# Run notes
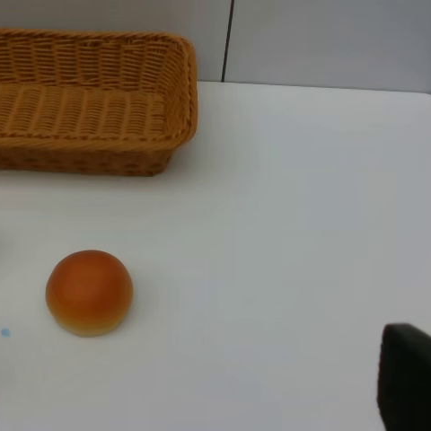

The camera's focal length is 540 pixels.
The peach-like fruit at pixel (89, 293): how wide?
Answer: 0.06 meters
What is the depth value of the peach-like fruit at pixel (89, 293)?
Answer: 0.39 meters
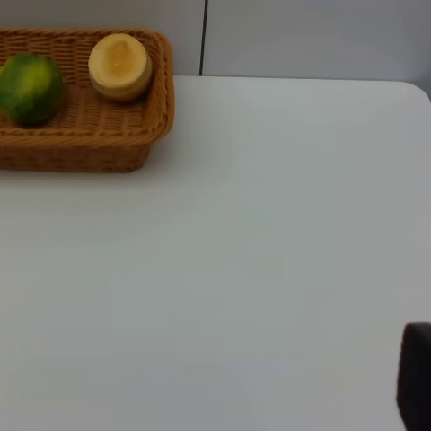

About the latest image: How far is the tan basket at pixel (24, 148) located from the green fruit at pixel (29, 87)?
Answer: 0.08 meters
